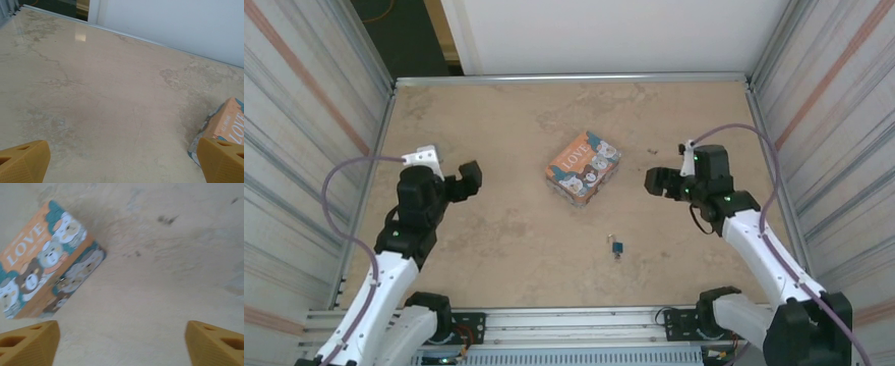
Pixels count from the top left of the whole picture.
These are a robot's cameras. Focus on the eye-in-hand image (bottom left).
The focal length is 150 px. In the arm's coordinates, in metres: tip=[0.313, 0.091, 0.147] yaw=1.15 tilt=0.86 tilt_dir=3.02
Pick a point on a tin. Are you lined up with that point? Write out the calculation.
Tin: at (42, 270)
Spot straight below the gripper: (153, 327)
Error right in the picture ≈ -0.145 m
Error up in the picture ≈ 0.077 m
Picture right, in the arm's axes = (cos(yaw), sin(yaw)) = (cos(1.15), sin(1.15)) = (0.408, 0.913)
Picture up, in the arm's axes = (-sin(yaw), cos(yaw)) = (-0.913, 0.408)
Move = error right · picture right + error up · picture up = -0.145 · (0.408, 0.913) + 0.077 · (-0.913, 0.408) = (-0.129, -0.101) m
Target = tip + move = (0.313, 0.091) + (-0.129, -0.101) = (0.184, -0.010) m
Length of the move = √((-0.129)² + (-0.101)²) = 0.164 m
Lined up (within 0.02 m)? 0.164 ≥ 0.02, so no
